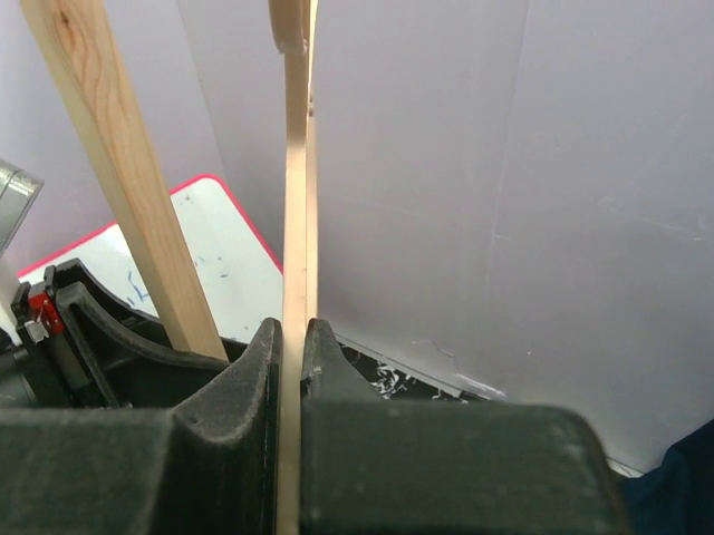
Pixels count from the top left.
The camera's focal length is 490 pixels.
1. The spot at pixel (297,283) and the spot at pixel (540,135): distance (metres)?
~0.379 m
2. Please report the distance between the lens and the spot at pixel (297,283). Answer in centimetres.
~13.5 cm
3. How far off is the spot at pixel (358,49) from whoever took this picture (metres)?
~0.498 m
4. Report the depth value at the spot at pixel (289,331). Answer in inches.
~5.0 in
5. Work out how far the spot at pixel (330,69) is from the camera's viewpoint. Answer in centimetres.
~53.0 cm
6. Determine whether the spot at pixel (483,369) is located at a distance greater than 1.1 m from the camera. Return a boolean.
false
